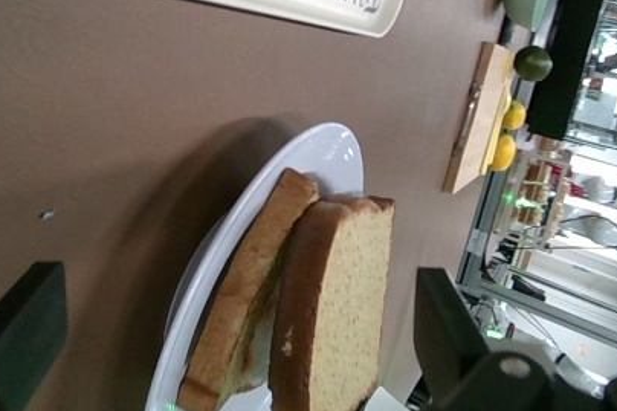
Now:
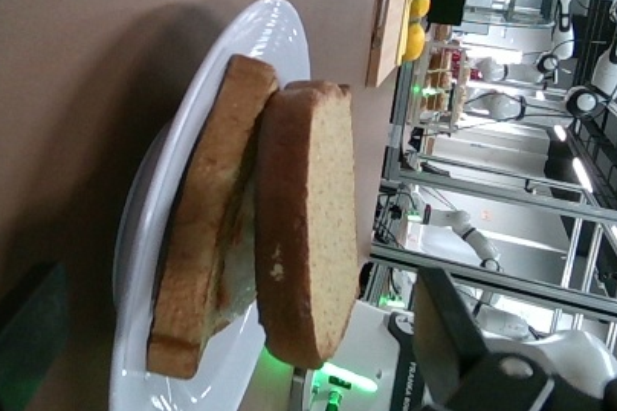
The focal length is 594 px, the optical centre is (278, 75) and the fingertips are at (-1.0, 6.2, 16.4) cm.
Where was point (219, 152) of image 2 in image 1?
[261, 243]
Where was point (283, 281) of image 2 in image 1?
[290, 357]
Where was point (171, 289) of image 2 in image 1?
[206, 344]
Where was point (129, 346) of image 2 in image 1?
[164, 383]
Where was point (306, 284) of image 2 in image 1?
[307, 364]
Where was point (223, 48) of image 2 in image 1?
[279, 161]
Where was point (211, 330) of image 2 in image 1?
[235, 388]
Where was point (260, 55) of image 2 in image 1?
[311, 170]
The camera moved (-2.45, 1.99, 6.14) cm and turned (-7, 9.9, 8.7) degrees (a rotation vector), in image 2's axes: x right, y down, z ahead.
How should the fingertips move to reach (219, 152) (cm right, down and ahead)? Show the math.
Same point in image 1: (261, 243)
Lens distortion: small
With the camera's turn undone = (261, 243) rotated by (7, -9.9, -8.7) degrees = (179, 177)
Disparity in x = 179 - 219 = -40 px
Pixels from centre = 179 - 278 = -99 px
Depth = (focal length * move right - pixels from centre * move ahead) / disparity = (594 * (-2.45) - (-99) * 6.14) / (-40) = (-1455.3 - (-607.86)) / (-40) = -847.44 / (-40) = 21.2 cm
Right of the camera = (x - centre x) * depth / focal length = (219 - 278) * 21.2 / 594 = -2.1 cm
Down from the camera = (y - centre y) * depth / focal length = (152 - 75) * 21.2 / 594 = 2.7 cm
From the fingertips = (right, down, depth) - fingertips = (-2.1, 2.7, 21.2) - (-1.0, 6.2, 16.4) = (-1.1, -3.5, 4.8) cm
Between the fingers? no
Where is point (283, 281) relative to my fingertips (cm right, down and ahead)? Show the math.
Same point in image 1: (290, 357)
Lens distortion: small
With the camera's turn undone = (290, 357) rotated by (7, -9.9, -8.7) degrees = (224, 277)
Disparity in x = 224 - 283 = -59 px
Pixels from centre = 224 - 278 = -54 px
Depth = (focal length * move right - pixels from centre * move ahead) / disparity = (594 * (-2.45) - (-54) * 6.14) / (-59) = (-1455.3 - (-331.56)) / (-59) = -1123.74 / (-59) = 19.0 cm
Right of the camera = (x - centre x) * depth / focal length = (283 - 278) * 19.0 / 594 = 0.2 cm
Down from the camera = (y - centre y) * depth / focal length = (281 - 75) * 19.0 / 594 = 6.6 cm
From the fingertips = (right, down, depth) - fingertips = (0.2, 6.6, 19.0) - (-1.0, 6.2, 16.4) = (1.2, 0.4, 2.6) cm
Between the fingers? no
